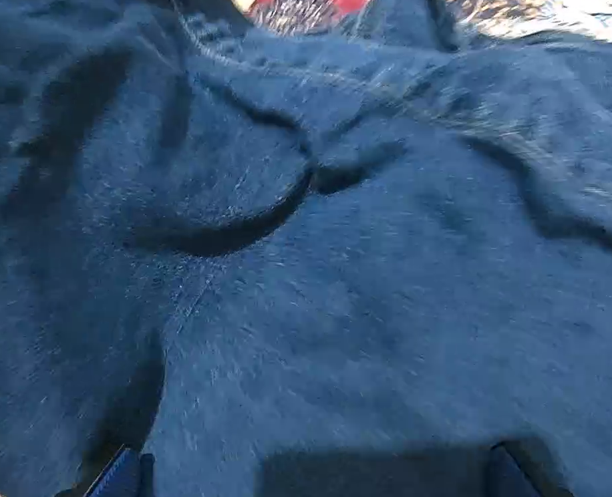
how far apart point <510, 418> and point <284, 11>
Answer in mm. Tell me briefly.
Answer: Looks like 423 mm.
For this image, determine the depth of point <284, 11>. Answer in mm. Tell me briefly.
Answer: Point <284, 11> sits about 385 mm away.
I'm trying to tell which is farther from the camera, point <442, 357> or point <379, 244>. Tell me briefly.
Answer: Point <379, 244>.
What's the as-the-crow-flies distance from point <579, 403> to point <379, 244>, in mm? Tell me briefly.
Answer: It comes to 86 mm.
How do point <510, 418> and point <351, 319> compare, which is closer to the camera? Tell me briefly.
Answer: Point <510, 418> is closest.
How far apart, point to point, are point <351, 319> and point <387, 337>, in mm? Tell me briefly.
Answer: That's roughly 13 mm.
